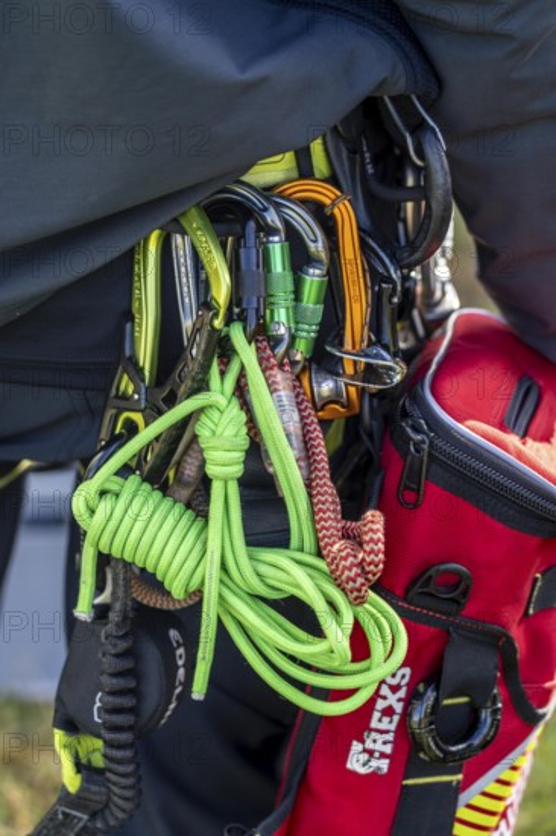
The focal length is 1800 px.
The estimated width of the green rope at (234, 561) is 0.16 meters.
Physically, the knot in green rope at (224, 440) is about 0.04 meters in length.
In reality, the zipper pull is 0.01 meters wide.
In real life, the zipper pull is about 0.04 meters long.
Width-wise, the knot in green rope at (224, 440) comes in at 0.02 meters.
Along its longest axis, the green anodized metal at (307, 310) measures 0.04 meters.
